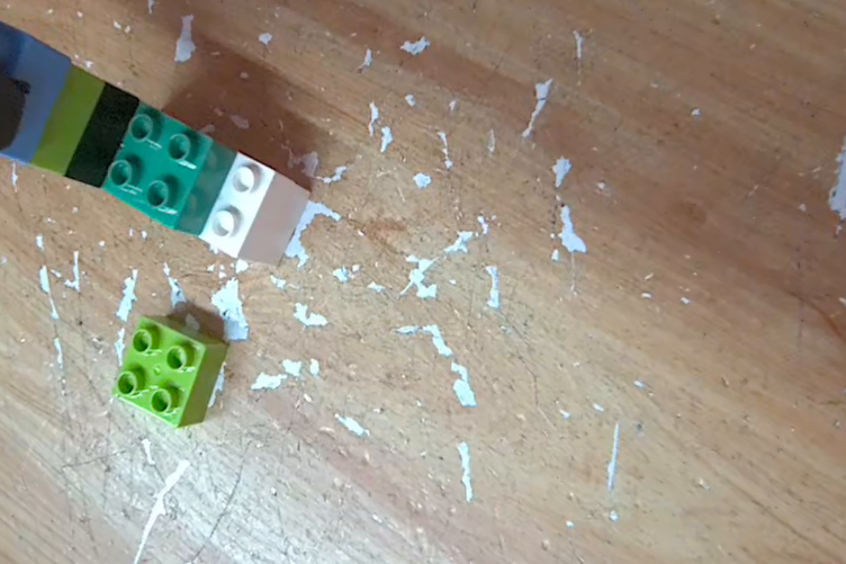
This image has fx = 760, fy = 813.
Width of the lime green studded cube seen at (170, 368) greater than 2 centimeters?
Yes.
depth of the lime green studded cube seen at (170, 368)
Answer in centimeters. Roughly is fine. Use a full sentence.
The lime green studded cube seen at (170, 368) lies at roughly 29 centimeters from the camera.
